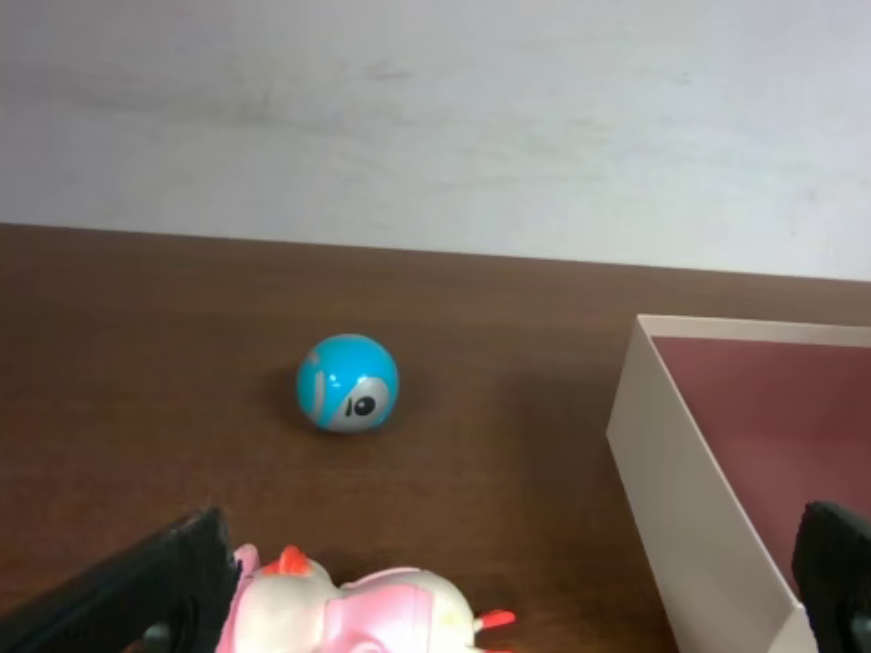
(1) If the picture were flipped upside down, would the blue ball be below the pink-and-white duck toy?
Solution: yes
(2) Is the sign of range_to(the blue ball) minus range_to(the pink-and-white duck toy) negative or positive?
Solution: positive
